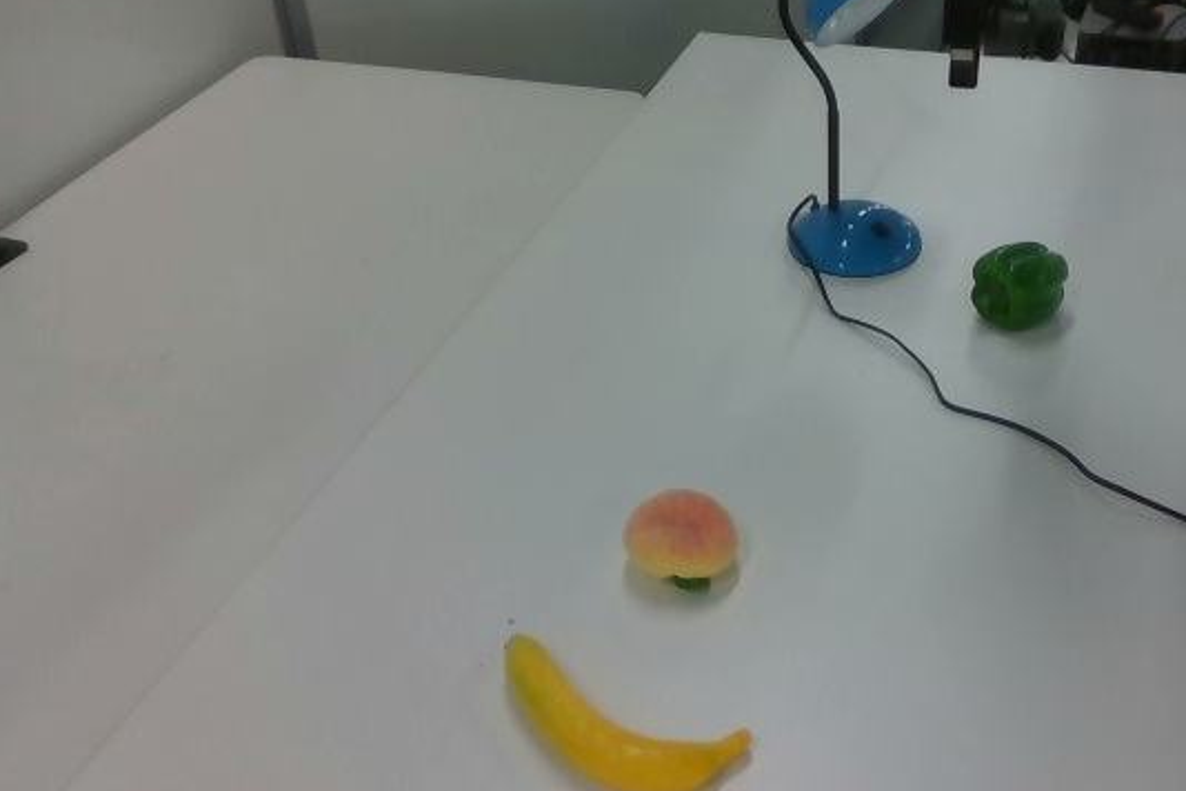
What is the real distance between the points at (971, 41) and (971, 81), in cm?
5.0
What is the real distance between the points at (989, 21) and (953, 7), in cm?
13.0
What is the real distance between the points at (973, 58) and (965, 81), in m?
0.018
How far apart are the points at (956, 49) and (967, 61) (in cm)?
1.2
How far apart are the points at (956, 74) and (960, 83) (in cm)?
0.9
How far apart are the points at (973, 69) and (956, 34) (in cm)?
4.5
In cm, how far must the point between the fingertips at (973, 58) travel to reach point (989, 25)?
4.5
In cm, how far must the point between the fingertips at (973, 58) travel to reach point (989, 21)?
4.6
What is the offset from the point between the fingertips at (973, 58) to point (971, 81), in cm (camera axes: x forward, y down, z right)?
-4.1, 2.7, -1.0
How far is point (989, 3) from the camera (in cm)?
100.8
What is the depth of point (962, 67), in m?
1.030
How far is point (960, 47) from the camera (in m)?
1.020
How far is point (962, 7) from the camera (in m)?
0.984
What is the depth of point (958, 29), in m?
1.001
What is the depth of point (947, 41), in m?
1.001
